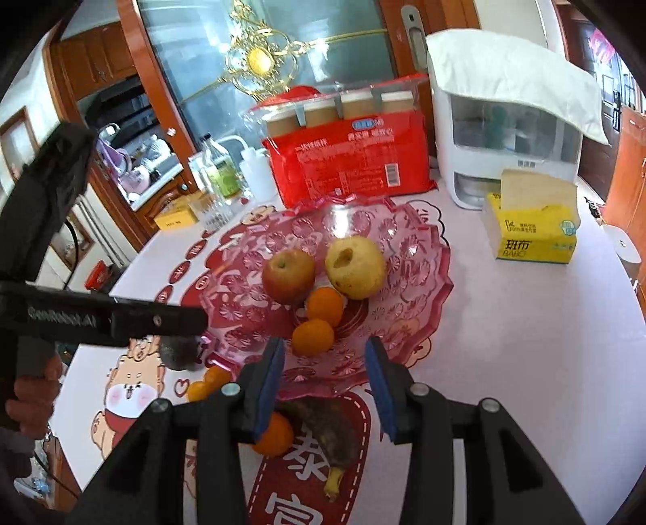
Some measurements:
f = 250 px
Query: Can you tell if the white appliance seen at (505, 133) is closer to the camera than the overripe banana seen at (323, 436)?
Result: nope
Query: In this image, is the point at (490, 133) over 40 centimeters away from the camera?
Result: nope
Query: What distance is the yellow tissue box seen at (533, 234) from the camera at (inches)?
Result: 9 inches
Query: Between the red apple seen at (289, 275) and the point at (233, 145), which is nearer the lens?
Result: the red apple seen at (289, 275)
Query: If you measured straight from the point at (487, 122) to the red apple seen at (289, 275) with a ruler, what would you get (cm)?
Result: 34 centimeters
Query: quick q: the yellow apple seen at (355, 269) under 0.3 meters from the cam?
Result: yep
